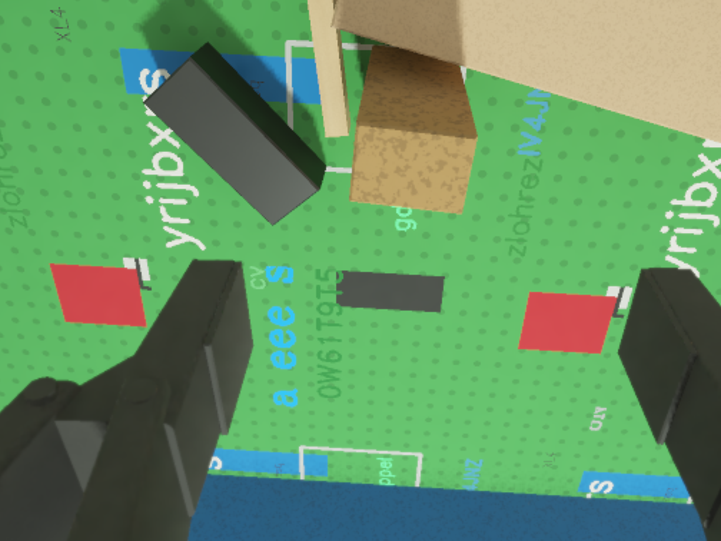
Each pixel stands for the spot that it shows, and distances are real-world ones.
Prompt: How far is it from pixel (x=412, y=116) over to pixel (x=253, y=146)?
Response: 0.084 m

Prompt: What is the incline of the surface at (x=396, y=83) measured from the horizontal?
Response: 90°

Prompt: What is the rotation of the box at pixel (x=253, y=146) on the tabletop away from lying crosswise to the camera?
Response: 49°

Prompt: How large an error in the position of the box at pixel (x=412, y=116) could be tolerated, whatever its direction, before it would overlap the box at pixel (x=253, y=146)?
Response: 0.031 m

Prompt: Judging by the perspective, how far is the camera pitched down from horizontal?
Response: 55°

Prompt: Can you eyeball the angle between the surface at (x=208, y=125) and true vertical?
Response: 90°

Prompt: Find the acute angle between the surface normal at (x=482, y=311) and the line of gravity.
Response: 0°

